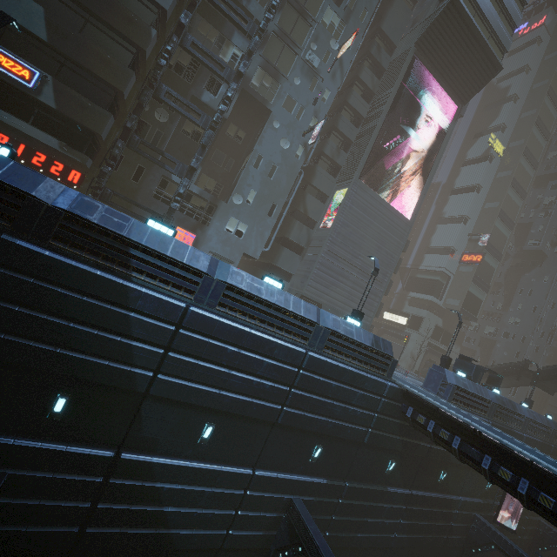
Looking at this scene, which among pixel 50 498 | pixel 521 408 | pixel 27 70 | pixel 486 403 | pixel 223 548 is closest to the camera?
pixel 50 498

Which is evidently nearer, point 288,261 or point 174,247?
point 174,247

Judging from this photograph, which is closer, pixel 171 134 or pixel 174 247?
pixel 174 247

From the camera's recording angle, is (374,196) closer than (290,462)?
No

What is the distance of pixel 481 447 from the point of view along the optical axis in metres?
12.7

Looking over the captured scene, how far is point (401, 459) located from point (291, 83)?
98.6 feet

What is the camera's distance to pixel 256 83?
76.3 feet

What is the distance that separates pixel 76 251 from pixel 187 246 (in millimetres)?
3719

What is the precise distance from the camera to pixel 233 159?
90.8 ft

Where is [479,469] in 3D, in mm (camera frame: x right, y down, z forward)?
(9083, 8649, 12609)

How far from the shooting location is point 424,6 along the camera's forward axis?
96.2ft

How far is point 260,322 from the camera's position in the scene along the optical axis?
41.8ft

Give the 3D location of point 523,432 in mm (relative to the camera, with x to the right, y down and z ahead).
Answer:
(21250, 13324, 24156)

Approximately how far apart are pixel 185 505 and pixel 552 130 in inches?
2934

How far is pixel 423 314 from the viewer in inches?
1818

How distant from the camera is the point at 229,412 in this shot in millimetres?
11961

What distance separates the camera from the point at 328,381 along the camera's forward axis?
14.0 metres

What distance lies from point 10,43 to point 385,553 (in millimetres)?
37094

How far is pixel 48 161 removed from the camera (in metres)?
18.0

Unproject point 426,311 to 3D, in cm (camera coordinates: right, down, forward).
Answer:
(2440, 540, 4606)

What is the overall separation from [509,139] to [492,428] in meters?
56.4

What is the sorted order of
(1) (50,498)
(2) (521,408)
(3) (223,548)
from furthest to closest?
(2) (521,408)
(3) (223,548)
(1) (50,498)

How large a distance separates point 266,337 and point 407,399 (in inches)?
390
